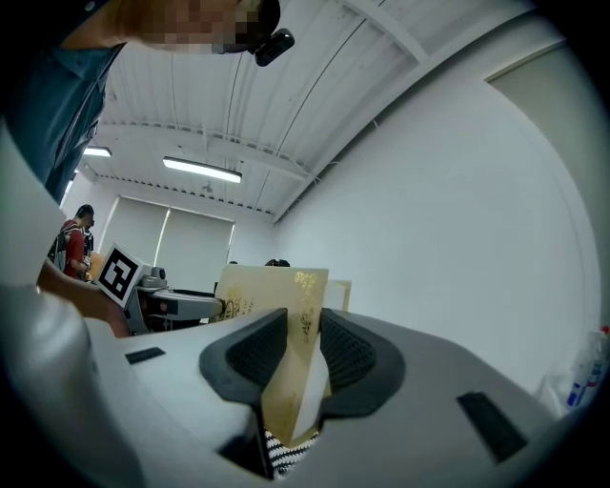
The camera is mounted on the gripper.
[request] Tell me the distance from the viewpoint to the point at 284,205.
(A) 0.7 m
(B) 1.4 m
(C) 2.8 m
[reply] C
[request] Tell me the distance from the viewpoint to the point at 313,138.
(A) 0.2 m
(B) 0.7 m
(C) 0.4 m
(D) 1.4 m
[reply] D
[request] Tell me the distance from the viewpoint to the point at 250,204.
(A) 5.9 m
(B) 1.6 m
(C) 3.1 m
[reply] C
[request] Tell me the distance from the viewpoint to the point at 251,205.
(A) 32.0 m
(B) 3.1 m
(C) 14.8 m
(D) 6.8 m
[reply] B
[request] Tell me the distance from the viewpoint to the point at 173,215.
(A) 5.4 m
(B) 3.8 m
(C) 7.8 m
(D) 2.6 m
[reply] D
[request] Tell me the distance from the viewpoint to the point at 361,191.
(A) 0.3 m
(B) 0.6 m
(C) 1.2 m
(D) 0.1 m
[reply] C
